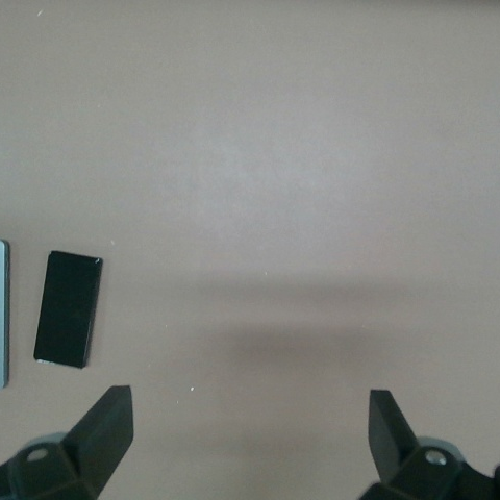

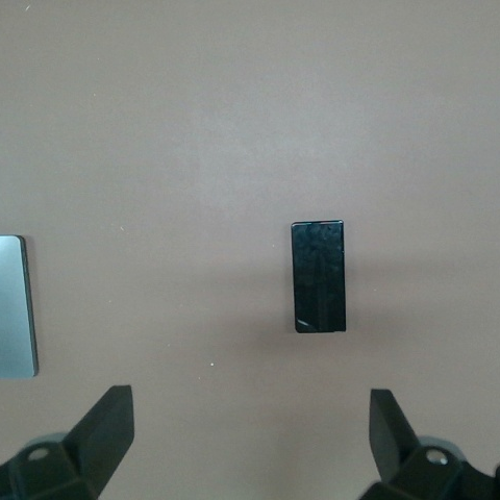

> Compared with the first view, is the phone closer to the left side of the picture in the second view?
no
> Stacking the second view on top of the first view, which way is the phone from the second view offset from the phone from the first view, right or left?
right
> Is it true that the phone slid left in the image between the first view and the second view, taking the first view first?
no
